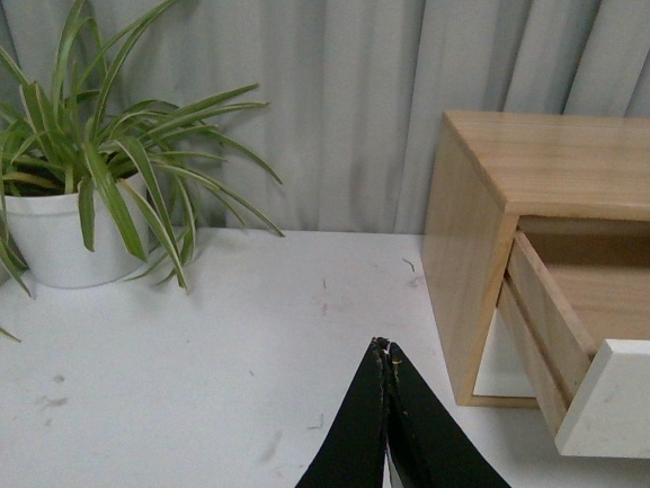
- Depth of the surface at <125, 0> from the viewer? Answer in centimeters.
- approx. 54.1 cm
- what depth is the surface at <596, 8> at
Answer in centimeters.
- approx. 51.5 cm
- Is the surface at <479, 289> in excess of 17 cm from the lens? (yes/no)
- yes
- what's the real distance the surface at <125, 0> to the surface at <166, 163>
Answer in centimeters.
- approx. 20.6 cm
